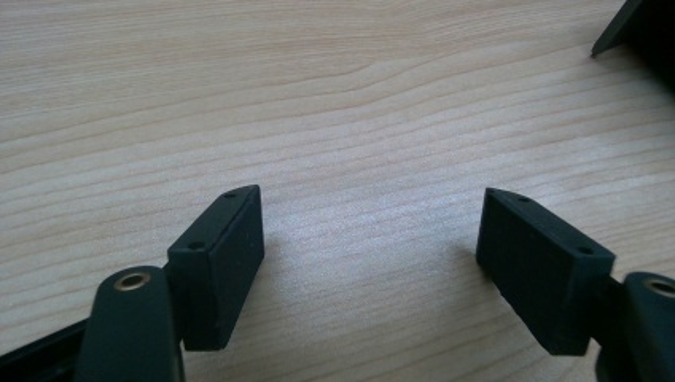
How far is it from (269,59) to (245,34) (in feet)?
0.069

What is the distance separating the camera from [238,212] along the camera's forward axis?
78 mm

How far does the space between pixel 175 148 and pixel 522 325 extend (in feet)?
0.424

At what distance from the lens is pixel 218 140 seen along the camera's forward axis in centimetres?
13.0

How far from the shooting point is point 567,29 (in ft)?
0.534

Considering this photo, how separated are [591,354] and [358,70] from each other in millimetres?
124

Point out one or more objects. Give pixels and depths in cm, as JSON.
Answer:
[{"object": "basket", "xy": [635, 31], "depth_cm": 14.9}]

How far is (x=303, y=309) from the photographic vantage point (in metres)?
0.101

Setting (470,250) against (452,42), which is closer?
(470,250)

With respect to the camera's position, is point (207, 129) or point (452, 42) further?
point (452, 42)

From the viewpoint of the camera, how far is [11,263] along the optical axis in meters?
0.106

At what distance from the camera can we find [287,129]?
0.133 meters

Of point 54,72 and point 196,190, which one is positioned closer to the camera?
point 196,190

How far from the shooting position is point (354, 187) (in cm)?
12.1

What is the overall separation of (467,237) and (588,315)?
49mm

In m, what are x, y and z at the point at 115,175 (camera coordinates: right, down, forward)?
(-0.079, -0.005, 0.122)

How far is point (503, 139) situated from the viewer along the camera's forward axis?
0.132 metres

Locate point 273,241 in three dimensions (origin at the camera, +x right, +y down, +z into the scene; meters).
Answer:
(-0.021, 0.016, 0.111)
